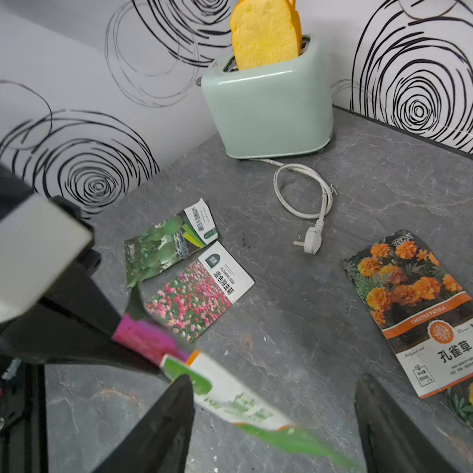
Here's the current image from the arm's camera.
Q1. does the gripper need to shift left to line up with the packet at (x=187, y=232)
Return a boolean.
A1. True

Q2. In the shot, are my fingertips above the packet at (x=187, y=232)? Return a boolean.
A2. False.

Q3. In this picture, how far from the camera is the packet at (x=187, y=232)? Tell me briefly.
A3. It's about 489 mm away.

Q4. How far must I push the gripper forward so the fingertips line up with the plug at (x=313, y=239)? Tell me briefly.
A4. That'd be 274 mm.

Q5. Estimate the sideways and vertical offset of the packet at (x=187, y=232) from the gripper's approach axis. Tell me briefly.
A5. Shift 167 mm left and 126 mm down.

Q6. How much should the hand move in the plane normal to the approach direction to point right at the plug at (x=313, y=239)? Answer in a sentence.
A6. It's 51 mm right and 85 mm down in the gripper's frame.

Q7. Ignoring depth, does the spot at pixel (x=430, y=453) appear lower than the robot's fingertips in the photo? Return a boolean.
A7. True.

